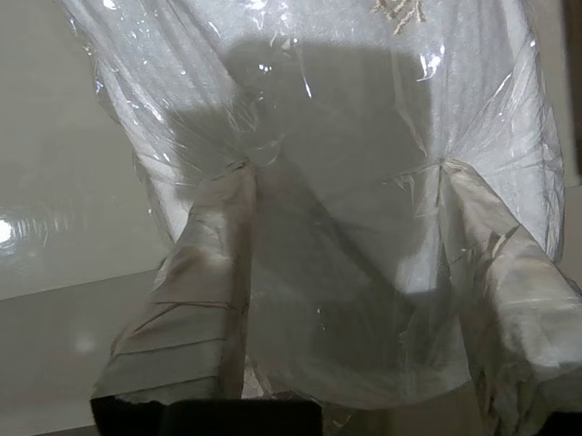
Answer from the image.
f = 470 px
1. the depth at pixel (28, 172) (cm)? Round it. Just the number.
35
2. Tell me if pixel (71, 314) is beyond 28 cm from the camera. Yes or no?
yes
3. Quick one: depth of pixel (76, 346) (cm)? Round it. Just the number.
39
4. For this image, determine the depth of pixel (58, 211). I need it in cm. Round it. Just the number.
36
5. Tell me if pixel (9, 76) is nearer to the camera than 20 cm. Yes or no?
no
